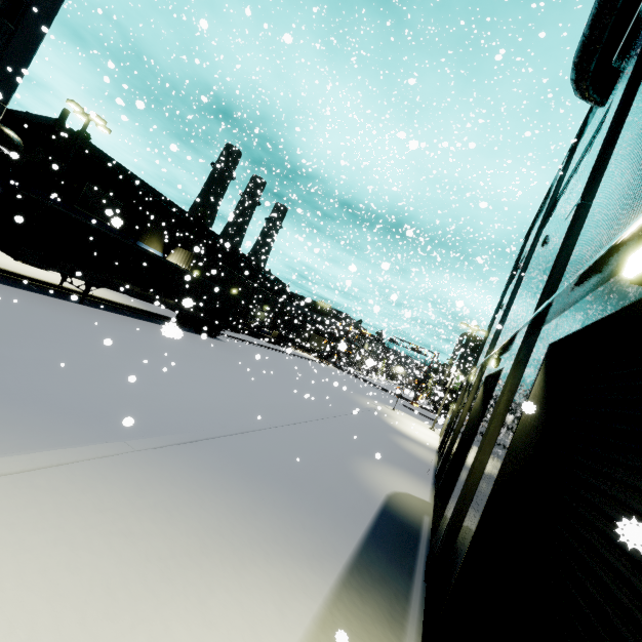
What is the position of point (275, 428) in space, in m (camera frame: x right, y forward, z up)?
(-1.43, 10.25, -3.35)

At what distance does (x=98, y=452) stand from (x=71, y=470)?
598 mm

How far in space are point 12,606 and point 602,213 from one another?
8137mm

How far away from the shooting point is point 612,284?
3329 mm

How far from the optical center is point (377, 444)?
1427 cm

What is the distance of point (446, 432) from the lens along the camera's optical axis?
66.6ft

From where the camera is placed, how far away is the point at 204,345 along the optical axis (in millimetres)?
21563

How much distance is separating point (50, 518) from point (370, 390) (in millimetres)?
45195

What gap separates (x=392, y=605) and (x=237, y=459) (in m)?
3.79

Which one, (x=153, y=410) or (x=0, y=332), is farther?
(x=0, y=332)

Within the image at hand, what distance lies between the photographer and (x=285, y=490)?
6600 millimetres

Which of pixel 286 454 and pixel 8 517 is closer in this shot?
pixel 8 517

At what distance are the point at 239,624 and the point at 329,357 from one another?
2631 inches

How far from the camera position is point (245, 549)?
450 centimetres

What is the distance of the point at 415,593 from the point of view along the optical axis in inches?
206

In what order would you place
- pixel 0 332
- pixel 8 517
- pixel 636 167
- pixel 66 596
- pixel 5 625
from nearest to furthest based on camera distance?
1. pixel 5 625
2. pixel 66 596
3. pixel 8 517
4. pixel 636 167
5. pixel 0 332

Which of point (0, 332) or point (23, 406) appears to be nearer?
point (23, 406)

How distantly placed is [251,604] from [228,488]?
226 cm

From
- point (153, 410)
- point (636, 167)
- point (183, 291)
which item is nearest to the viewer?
point (636, 167)

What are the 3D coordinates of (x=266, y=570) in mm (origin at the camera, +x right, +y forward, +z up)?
(-716, 4279, -3249)

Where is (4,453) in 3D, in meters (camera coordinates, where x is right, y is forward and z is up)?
(-4.38, 4.54, -1.84)

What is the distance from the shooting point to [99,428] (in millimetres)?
6379

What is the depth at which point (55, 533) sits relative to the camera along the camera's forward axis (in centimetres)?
348
